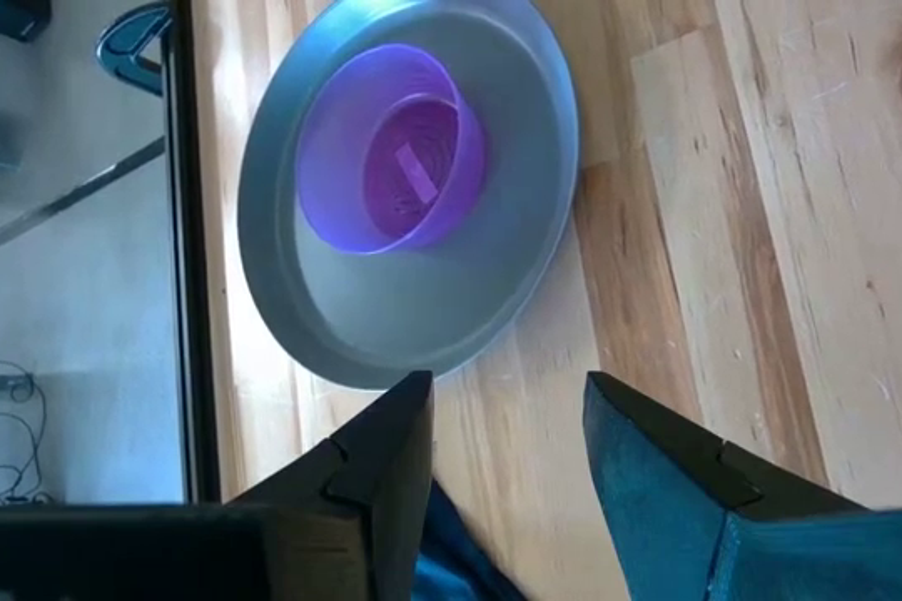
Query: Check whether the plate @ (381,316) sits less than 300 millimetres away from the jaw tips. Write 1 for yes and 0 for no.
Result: 1
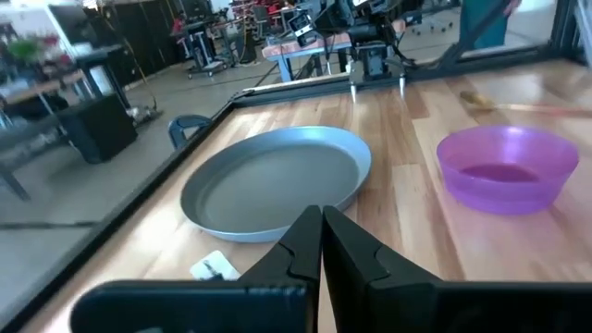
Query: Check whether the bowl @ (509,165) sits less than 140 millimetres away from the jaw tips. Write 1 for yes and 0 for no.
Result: 0
